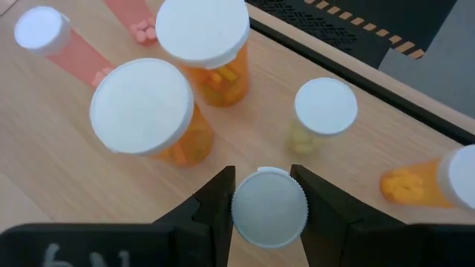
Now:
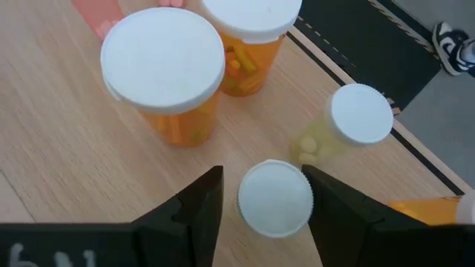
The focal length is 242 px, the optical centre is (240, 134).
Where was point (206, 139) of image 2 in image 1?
[208, 153]
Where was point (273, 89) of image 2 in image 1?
[258, 89]
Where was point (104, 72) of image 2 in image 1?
[96, 134]
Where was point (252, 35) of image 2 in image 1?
[212, 62]
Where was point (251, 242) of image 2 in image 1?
hidden
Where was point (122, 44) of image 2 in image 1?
[104, 106]
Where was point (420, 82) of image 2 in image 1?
[440, 14]
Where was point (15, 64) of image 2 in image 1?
[39, 130]
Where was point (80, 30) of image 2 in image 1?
[80, 85]
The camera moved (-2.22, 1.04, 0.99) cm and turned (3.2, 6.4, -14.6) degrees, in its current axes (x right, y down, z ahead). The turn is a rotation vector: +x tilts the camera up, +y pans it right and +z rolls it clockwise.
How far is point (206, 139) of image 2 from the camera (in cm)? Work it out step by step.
In image 1: (208, 153)
Lens distortion: small
With the camera's turn undone = (208, 153) rotated by (-3.2, -6.4, 14.6) degrees = (174, 155)
Disparity in x = 174 - 206 = -32 px
Pixels from centre = 174 - 240 = -66 px
Depth = (focal length * move right - pixels from centre * move ahead) / disparity = (242 * (-2.22) - (-66) * 0.99) / (-32) = (-537.24 - (-65.34)) / (-32) = -471.9 / (-32) = 14.7 cm
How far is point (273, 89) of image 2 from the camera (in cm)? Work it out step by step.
In image 1: (258, 89)
Lens distortion: small
With the camera's turn undone = (258, 89) rotated by (-3.2, -6.4, 14.6) degrees = (240, 105)
Disparity in x = 240 - 273 = -33 px
Pixels from centre = 240 - 240 = 0 px
Depth = (focal length * move right - pixels from centre * move ahead) / disparity = (242 * (-2.22) - 0 * 0.99) / (-33) = (-537.24 - 0) / (-33) = -537.24 / (-33) = 16.3 cm
